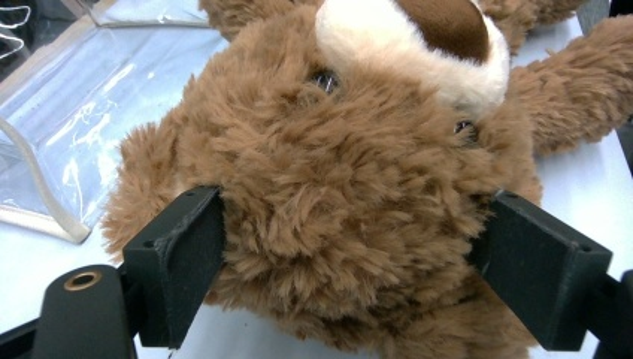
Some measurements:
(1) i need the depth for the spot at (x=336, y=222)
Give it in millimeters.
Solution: The depth is 76 mm.
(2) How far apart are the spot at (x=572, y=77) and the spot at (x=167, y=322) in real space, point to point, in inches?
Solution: About 7.1 in.
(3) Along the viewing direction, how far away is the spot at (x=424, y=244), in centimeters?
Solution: About 7.9 cm.
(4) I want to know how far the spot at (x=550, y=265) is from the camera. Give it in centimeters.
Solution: Close to 6.5 cm.
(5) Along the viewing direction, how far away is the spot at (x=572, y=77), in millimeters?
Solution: I'd say 144 mm.
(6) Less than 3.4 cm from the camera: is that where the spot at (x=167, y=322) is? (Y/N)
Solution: N
